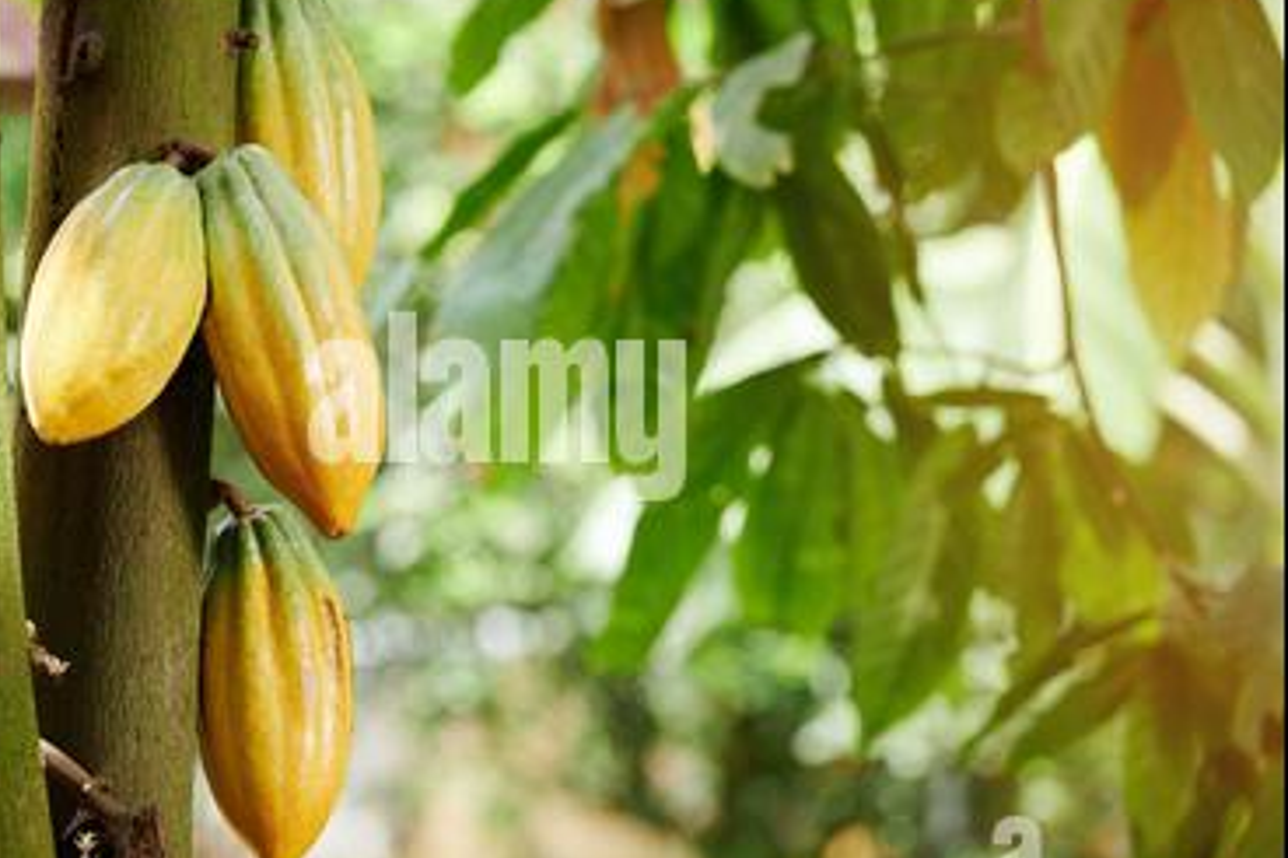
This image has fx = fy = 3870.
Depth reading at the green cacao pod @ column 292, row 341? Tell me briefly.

1.49 m from the camera.

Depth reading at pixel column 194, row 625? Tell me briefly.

1.53 m from the camera.

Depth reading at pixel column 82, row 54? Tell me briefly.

1.54 m from the camera.

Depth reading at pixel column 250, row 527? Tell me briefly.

1.53 m from the camera.

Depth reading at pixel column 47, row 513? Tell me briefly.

1.53 m from the camera.

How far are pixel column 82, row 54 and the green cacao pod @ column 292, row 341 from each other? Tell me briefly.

Best guess: 0.15 m.

